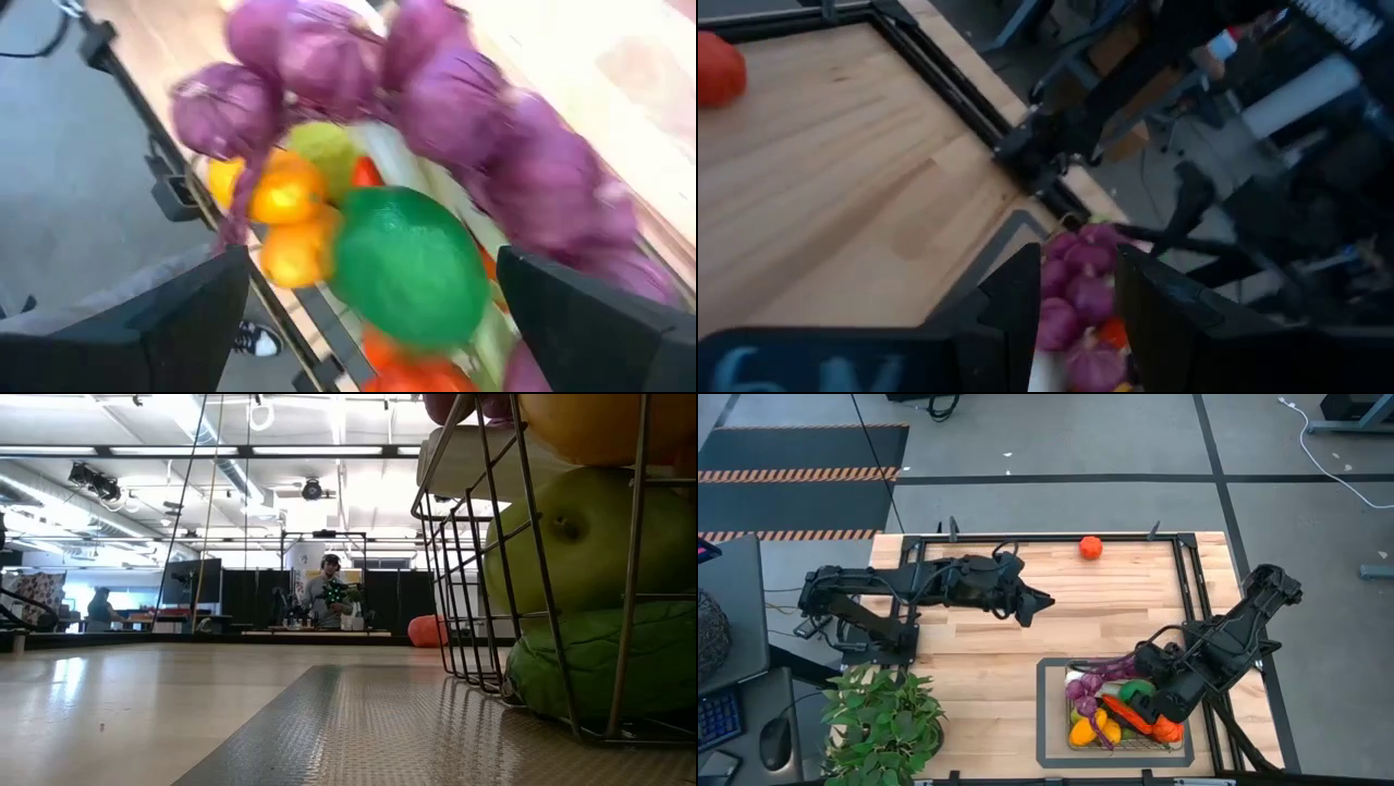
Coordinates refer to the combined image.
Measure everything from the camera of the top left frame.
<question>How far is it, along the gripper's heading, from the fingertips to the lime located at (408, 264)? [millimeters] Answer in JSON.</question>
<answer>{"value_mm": 43}</answer>
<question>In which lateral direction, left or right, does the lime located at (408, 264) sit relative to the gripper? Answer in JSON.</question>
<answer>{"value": "right"}</answer>
